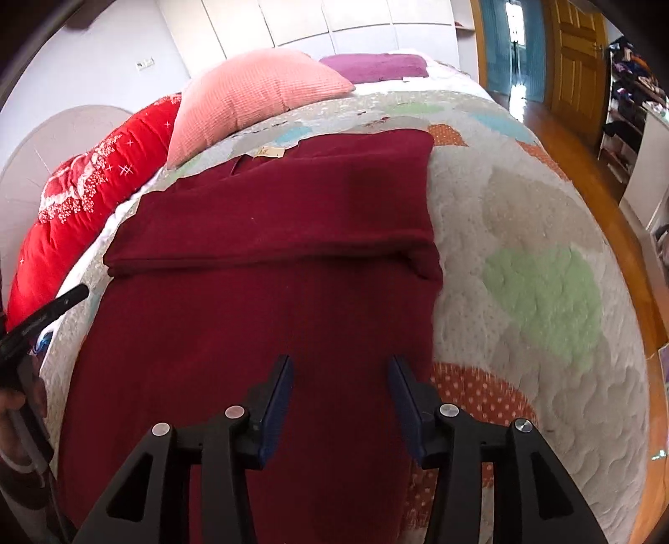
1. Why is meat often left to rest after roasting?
Resting helps the meat hold on to its juices when it is cut.
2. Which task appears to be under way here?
A piece of clothing seems to be getting folded on a bed.
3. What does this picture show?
A dark red garment lies partly folded on a quilted bed with pillows at the far side, while two black grippers reach in from the bottom of the view.
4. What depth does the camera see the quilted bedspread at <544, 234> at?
0.139 m
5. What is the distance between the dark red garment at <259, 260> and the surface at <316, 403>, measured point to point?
0.106 m
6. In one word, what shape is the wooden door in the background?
Rectangular
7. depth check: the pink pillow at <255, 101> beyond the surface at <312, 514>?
yes
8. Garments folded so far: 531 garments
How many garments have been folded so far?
So far, 531 garments have been folded.
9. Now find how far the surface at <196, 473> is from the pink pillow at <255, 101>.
0.561 m
